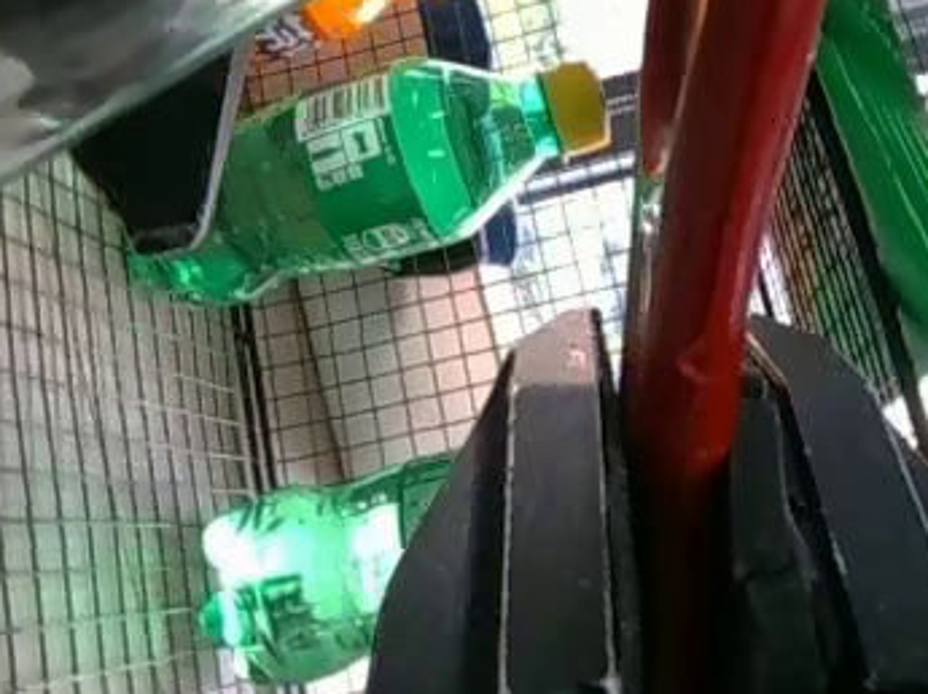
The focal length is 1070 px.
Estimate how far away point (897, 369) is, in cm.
18.9
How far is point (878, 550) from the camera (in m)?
0.07
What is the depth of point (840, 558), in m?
0.06
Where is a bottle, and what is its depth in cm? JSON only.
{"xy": [380, 168], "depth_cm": 32.6}
